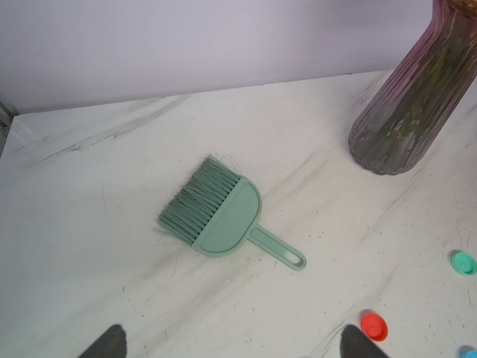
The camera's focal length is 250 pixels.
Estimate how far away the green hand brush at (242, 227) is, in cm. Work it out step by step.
Real span ≈ 19.2 cm
Edges: (180, 189), (304, 266)
Span in pixels = √((304 - 180)² + (266 - 189)²) = 146 px
Depth = focal length · real span / span in pixels = 250 · 19.2 / 146 = 32.9 cm
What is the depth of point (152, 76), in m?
0.451
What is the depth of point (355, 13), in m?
0.423
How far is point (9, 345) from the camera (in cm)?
28.3
